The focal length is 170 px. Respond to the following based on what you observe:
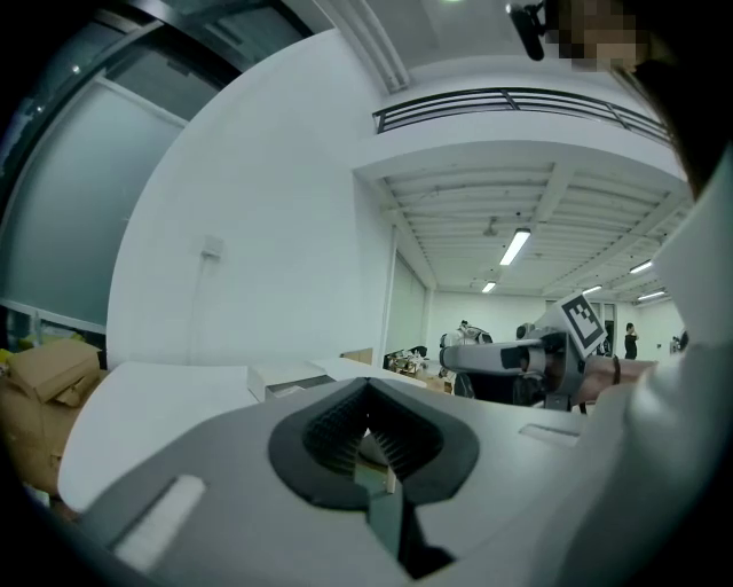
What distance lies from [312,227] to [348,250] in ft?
1.450

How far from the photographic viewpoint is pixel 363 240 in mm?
1682

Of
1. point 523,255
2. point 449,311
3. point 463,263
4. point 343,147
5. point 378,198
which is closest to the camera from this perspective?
point 343,147

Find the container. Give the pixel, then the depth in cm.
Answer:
(284, 378), 46.7 cm

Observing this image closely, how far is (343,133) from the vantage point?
1.272 m

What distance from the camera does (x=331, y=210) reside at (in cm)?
124.9

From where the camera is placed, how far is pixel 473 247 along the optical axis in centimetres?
290.2

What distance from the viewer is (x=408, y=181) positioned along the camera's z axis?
1.825m

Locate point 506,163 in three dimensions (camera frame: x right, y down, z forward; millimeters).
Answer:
(1172, -1085, 1007)

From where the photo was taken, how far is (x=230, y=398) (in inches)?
14.88

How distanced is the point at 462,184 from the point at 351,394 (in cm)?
231.3

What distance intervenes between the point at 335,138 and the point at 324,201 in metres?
0.660

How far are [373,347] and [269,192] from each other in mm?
1819

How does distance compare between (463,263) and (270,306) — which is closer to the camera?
(270,306)

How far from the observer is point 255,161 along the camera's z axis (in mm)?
685

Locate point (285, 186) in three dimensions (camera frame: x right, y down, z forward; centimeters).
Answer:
(-48.3, -62.9, 87.4)

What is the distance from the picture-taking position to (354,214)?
4.990 ft

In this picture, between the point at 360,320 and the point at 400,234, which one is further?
the point at 400,234
